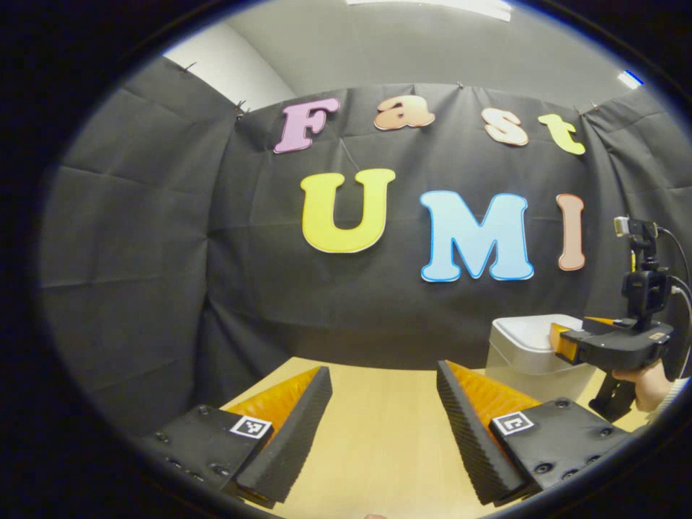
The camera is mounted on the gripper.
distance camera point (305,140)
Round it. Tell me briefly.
Close to 92 cm.
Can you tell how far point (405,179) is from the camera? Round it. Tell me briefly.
Approximately 76 cm.
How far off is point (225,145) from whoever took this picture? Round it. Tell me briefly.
Roughly 103 cm.
